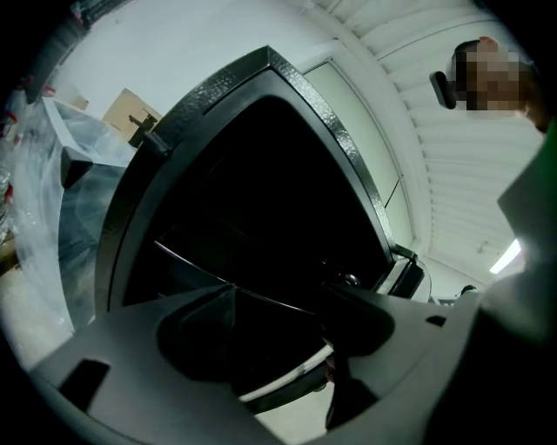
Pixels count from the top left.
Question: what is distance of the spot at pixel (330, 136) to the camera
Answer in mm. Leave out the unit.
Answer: 92

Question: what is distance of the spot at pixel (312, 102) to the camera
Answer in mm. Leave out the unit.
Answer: 78

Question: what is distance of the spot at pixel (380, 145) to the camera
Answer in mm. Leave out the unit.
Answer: 1205

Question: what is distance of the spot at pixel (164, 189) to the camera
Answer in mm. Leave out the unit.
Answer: 61

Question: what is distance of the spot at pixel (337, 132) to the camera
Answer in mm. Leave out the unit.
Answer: 93

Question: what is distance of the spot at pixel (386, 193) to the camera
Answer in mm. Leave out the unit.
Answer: 1403

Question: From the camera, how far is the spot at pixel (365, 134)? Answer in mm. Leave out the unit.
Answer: 1095

